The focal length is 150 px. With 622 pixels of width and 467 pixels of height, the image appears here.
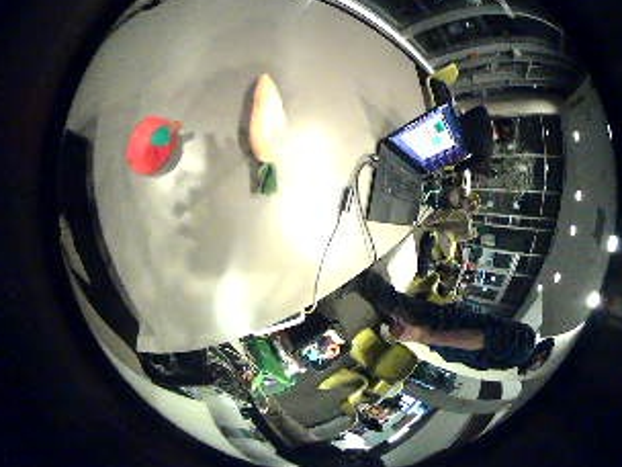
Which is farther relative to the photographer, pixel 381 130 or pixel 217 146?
pixel 381 130

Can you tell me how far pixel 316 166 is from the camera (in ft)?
1.03

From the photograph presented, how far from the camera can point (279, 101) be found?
18.9 cm

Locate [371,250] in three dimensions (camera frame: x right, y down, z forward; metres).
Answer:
(0.192, 0.062, 0.479)

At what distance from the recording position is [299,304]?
0.38 m

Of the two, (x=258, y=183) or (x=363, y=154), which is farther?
(x=363, y=154)

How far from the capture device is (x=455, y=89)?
1467mm

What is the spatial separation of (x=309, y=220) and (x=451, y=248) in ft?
10.40

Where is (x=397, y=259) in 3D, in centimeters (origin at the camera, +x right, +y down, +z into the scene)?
(76.6, 26.4, 126.5)

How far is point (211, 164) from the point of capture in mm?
219

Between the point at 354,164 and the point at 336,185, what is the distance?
84 mm

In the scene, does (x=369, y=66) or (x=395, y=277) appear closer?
(x=369, y=66)

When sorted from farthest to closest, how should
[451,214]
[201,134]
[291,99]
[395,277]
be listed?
[395,277] > [451,214] > [291,99] > [201,134]

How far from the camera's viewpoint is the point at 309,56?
210 millimetres

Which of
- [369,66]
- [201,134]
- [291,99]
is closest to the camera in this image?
[201,134]

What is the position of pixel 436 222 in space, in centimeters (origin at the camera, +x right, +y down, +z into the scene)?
(114.3, -4.2, 112.7)

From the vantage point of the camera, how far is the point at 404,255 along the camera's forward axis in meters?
1.31

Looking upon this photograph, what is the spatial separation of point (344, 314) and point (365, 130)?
1.72 metres

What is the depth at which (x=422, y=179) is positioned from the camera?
0.56 m

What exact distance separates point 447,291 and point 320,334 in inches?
128.11

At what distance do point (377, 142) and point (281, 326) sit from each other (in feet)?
3.86

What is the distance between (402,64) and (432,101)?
1311mm

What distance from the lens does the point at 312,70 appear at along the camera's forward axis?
22.9cm
